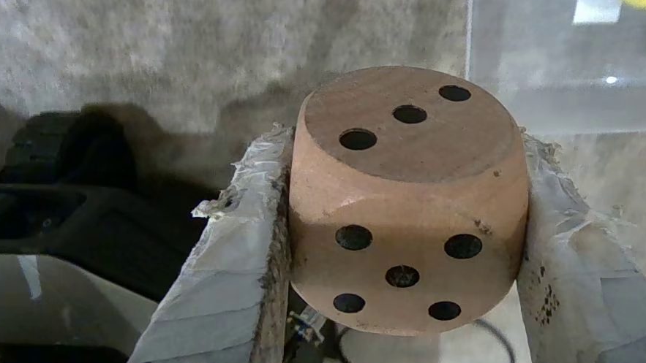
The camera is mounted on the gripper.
(1) I need to know if point 44,49 is closer than 30cm to the camera. Write 1 for yes and 0 for no.
Solution: 0
(2) I'd like the distance from the camera to point 134,57. Measure in cm. Round it.
Solution: ~51cm.
(3) What distance separates point 2,344 from the camera? Measure in cm. Round it.
Solution: ~37cm.
(4) Please estimate how far point 2,344 lies from point 76,41. Measure in cm. Round it.
Solution: ~30cm.
